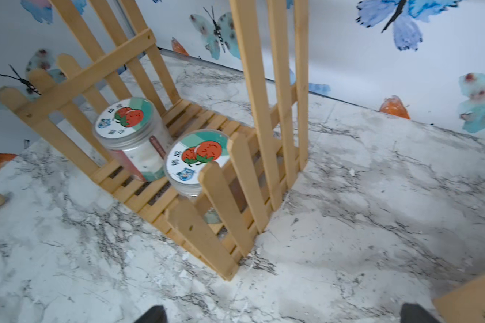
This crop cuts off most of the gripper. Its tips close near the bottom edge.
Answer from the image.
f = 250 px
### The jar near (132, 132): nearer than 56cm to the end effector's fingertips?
Yes.

